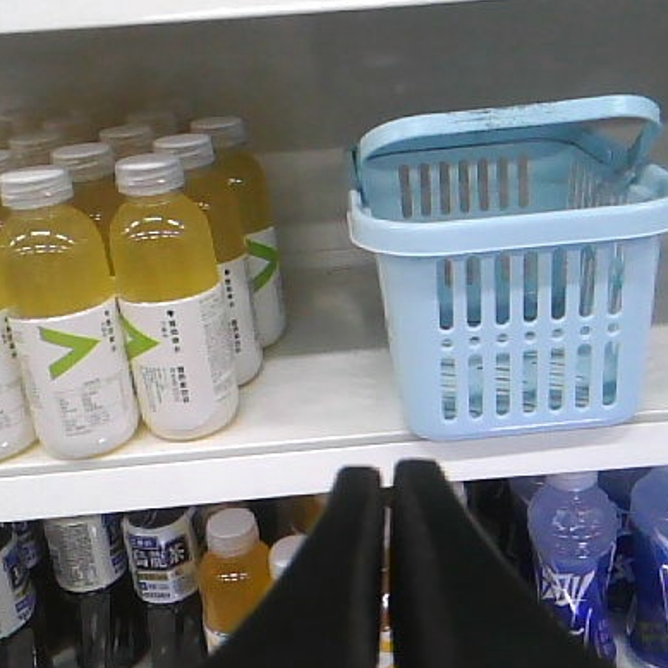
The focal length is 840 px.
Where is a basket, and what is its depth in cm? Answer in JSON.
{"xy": [512, 224], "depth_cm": 45.9}
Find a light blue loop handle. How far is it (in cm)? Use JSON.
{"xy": [447, 127], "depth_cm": 46.3}
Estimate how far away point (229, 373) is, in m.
0.571
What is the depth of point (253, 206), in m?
0.647
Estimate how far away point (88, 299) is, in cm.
52.1
